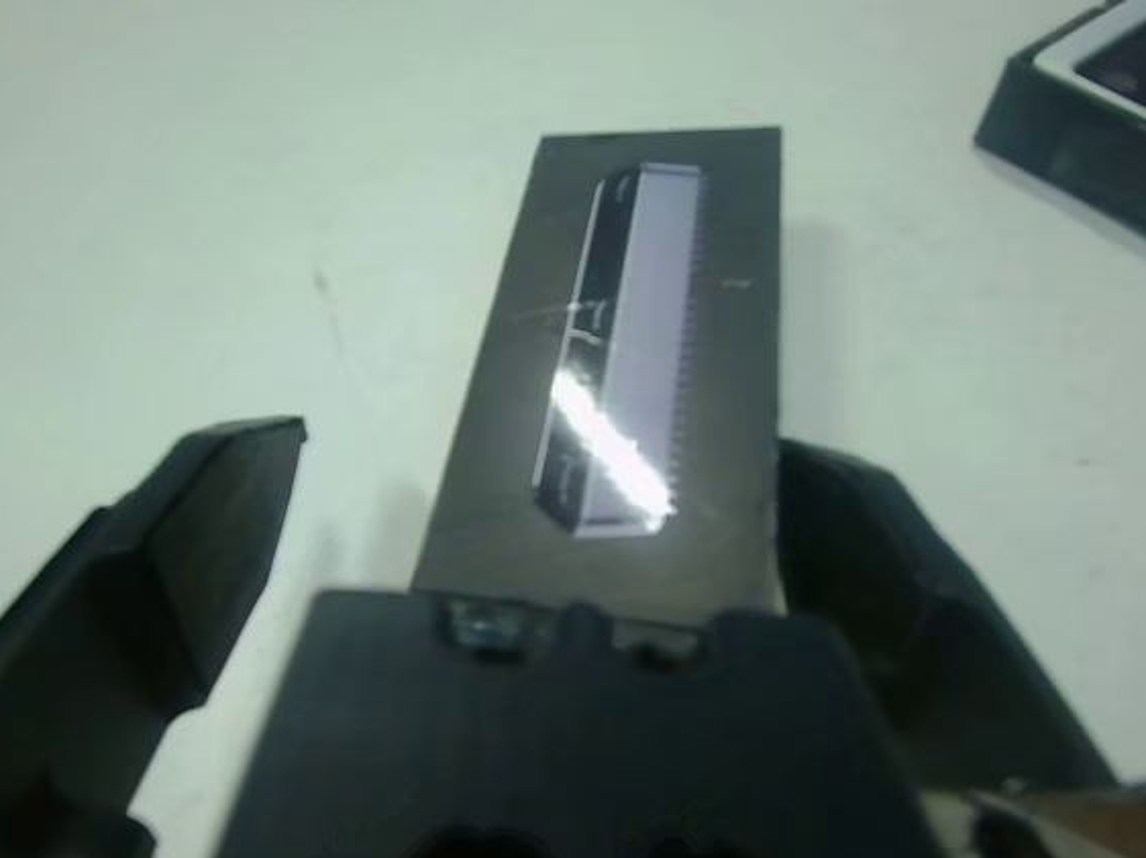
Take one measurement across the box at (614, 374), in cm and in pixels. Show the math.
Actual span ≈ 5.3 cm
Edges: (473, 374), (775, 376)
Span in pixels = √((775 - 473)² + (376 - 374)²) = 302 px
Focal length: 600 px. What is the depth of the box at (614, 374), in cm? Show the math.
Distance from the camera = focal length × actual span / span in pixels = 600 × 5.3 / 302 = 10.5 cm
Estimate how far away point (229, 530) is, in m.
0.087
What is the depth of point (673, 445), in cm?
9.8
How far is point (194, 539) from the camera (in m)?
0.079
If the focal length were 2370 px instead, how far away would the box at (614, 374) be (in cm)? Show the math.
Distance from the camera = focal length × actual span / span in pixels = 2370 × 5.3 / 302 = 41.6 cm
